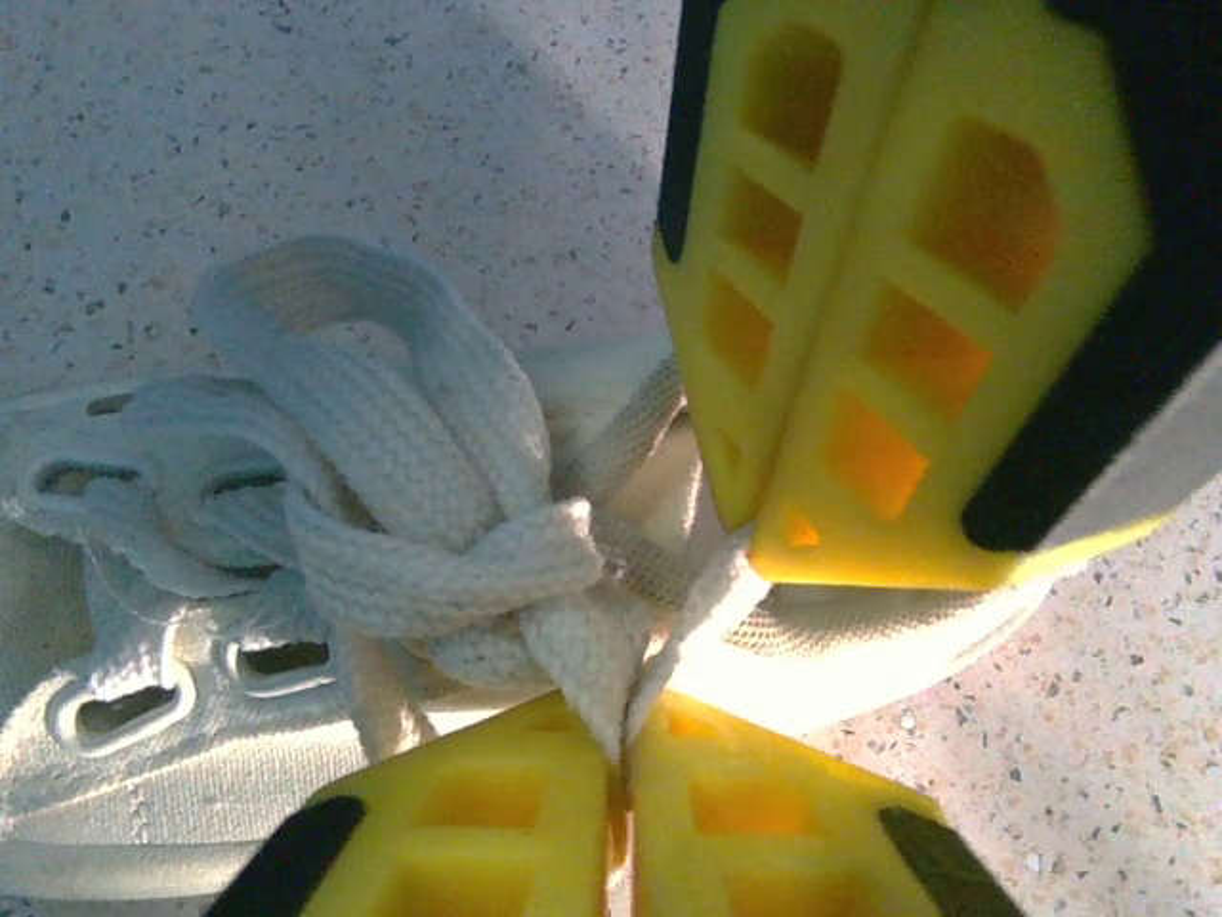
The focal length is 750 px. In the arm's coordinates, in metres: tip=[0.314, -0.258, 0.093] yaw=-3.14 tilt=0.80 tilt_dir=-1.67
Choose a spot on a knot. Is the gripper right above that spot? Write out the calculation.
Knot: at (489, 572)
Where the gripper would land: (586, 719)
Offset right in the image ≈ -0.015 m
Offset up in the image ≈ 0.015 m
Image right, in the arm's axes = (cos(yaw), sin(yaw)) = (cos(-3.14), sin(-3.14)) = (-1.000, -0.002)
Image up, in the arm's axes = (-sin(yaw), cos(yaw)) = (0.002, -1.000)
Move = offset right × image right + offset up × image up = -0.015 × (-1.000, -0.002) + 0.015 × (0.002, -1.000) = (0.015, -0.015) m
New position = tip + move = (0.314, -0.258) + (0.015, -0.015) = (0.329, -0.273) m
Length of the move = √(0.015² + (-0.015)²) = 0.021 m
Lined up (within 0.02 m)? 0.021 ≥ 0.02, so no
